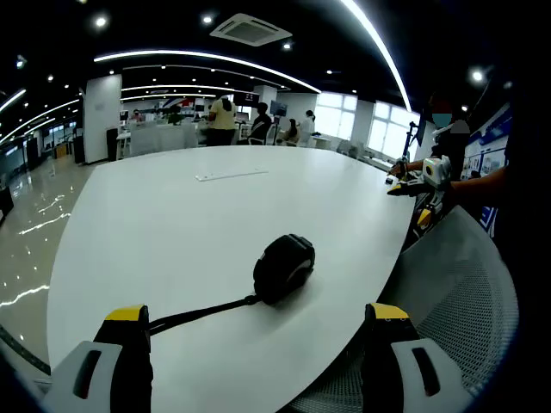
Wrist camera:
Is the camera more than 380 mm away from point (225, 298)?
no
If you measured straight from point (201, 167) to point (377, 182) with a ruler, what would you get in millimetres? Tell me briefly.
Measured in 3D, the distance from point (201, 167) to point (377, 182) is 908 mm.
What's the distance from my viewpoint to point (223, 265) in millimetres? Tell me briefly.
The camera sees point (223, 265) at a depth of 279 mm.
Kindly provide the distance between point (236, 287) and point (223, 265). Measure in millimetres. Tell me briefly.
Taking depth into account, point (236, 287) and point (223, 265) are 48 mm apart.
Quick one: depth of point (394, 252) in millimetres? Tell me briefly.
From where the picture was taken, point (394, 252) is about 353 mm away.
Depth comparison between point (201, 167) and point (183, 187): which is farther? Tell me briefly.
Between point (201, 167) and point (183, 187), the more distant from the lens is point (201, 167).
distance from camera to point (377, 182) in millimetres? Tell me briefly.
The distance between the lens and point (377, 182) is 871 mm.
